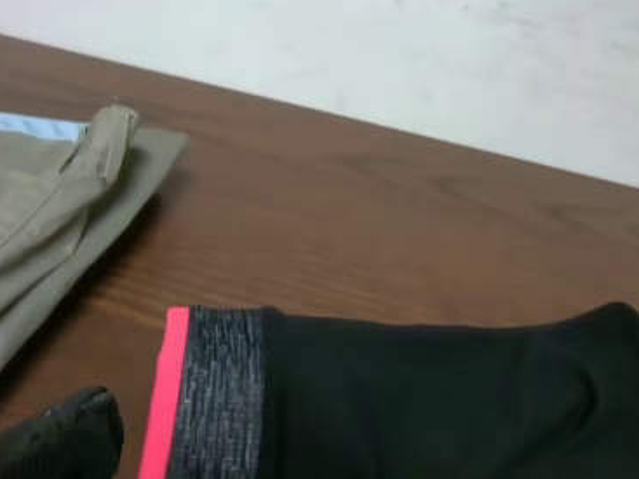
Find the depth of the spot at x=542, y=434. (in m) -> 0.297 metres.
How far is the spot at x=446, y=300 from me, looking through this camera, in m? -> 0.387 metres.
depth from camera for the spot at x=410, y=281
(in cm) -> 39.8 centimetres.
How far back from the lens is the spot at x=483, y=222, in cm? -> 48.0 centimetres.
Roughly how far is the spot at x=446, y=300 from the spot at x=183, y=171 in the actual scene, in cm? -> 23.6 centimetres.
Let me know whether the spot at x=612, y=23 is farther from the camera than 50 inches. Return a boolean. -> False
